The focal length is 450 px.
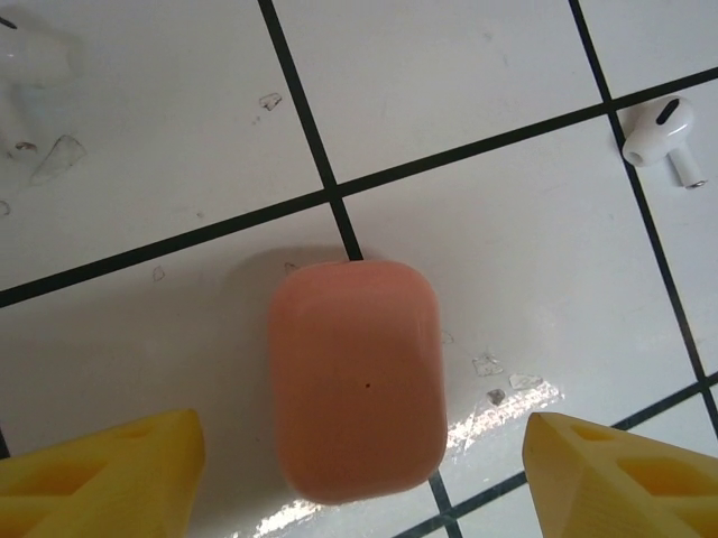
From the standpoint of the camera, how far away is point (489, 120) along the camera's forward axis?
138mm

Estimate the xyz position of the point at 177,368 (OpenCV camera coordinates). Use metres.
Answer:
(-0.047, 0.025, 0.116)

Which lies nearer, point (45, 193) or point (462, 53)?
point (45, 193)

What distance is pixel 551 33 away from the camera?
0.145 m

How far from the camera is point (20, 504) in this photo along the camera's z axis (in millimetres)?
60

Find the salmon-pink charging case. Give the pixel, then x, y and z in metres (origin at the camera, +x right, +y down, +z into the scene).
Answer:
(353, 382), at (-0.001, 0.026, 0.105)

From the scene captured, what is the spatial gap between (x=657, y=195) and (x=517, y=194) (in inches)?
2.11

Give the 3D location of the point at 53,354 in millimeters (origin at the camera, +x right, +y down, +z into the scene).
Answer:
(-76, 21, 110)

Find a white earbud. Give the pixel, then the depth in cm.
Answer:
[661,137], 13.9 cm

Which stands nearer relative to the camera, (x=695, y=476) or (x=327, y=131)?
(x=695, y=476)

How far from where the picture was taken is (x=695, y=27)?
157 mm

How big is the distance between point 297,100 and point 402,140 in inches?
1.28

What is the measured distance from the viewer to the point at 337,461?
10.3 centimetres

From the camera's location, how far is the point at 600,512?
67 mm

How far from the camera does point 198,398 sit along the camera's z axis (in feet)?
0.383

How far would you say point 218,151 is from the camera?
0.121 m

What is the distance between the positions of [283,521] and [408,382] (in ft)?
0.177

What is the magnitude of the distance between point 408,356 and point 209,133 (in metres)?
0.080

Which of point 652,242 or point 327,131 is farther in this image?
point 652,242
